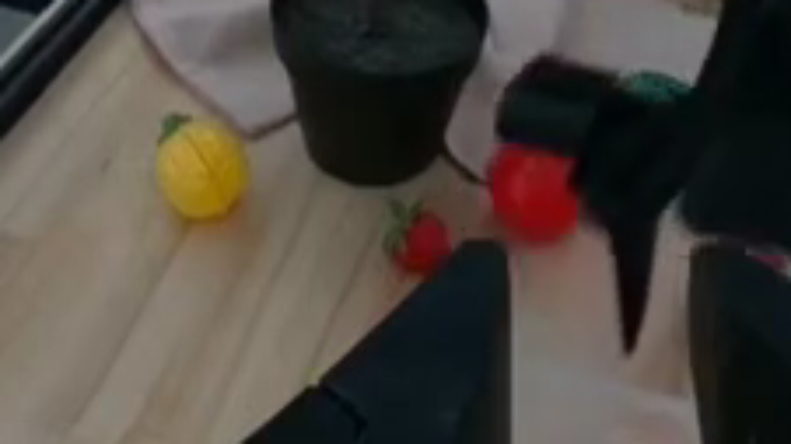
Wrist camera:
Q: After mirroring the image horizontally, which of the two has the larger x coordinate, the yellow fruit at 201,152 or the small strawberry at 418,228?
A. the yellow fruit
B. the small strawberry
A: A
Q: If the image is read out row by row starting from the top, is the yellow fruit at 201,152 reached before the small strawberry at 418,228?
A. yes
B. no
A: A
Q: Drawing a vertical divider line midway between the yellow fruit at 201,152 and the small strawberry at 418,228, which side of it is the small strawberry at 418,228 on, right or left?
A. left
B. right
A: B
